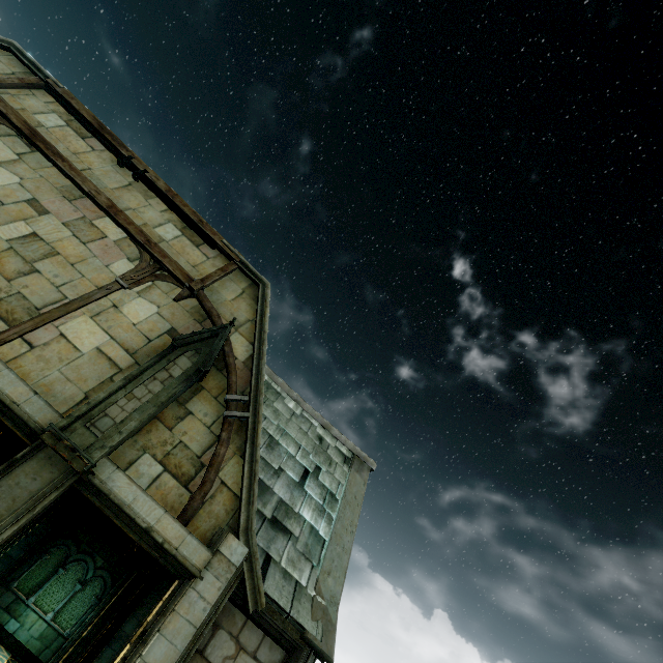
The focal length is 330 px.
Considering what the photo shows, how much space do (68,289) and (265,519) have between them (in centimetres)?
673

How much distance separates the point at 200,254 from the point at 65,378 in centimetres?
467

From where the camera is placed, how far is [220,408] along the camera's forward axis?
7660 millimetres

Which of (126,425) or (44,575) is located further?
(44,575)

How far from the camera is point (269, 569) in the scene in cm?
675

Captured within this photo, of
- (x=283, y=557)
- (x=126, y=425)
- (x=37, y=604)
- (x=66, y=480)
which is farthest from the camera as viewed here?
(x=37, y=604)

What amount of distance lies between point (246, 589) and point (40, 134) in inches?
467

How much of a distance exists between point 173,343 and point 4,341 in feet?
9.37

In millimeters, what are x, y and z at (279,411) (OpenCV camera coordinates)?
(-1611, 2473, 10211)

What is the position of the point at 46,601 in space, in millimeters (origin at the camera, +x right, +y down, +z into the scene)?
(-27765, 26254, 32250)

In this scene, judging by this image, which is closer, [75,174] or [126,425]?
[126,425]

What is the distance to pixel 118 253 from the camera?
8312mm

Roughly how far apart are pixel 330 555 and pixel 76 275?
886 cm

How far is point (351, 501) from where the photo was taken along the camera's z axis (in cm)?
963

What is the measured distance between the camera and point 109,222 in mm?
8625

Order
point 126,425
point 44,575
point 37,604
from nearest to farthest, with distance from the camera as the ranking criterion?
1. point 126,425
2. point 37,604
3. point 44,575

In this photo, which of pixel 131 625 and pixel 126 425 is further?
pixel 131 625

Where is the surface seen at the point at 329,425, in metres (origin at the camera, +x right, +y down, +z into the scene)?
(-0.05, 3.18, 11.25)

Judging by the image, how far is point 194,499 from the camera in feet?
20.9

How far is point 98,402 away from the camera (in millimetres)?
6070

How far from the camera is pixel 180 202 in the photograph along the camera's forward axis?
32.6ft

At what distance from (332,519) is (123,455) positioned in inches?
211

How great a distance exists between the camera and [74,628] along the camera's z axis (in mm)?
13102
